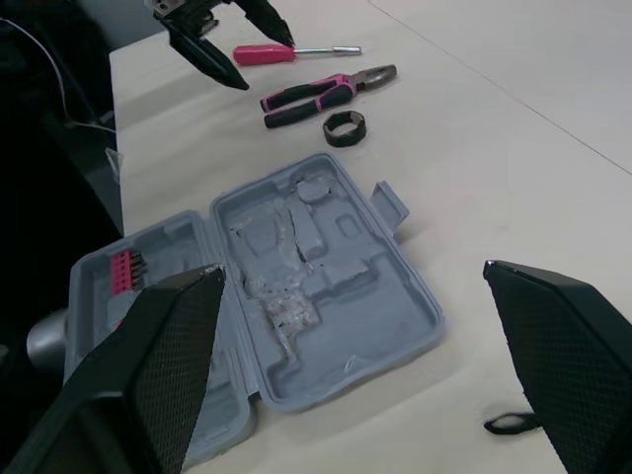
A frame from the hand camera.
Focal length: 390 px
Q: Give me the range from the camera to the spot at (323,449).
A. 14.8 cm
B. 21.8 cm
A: B.
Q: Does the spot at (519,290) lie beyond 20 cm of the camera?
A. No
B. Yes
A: A.
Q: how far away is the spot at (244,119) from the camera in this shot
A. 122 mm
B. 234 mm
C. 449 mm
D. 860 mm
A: C.
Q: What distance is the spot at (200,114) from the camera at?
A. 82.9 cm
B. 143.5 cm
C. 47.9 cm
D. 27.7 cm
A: C.
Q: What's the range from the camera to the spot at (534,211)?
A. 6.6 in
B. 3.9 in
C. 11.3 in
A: C.
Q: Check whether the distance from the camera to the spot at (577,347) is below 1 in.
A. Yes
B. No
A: B.
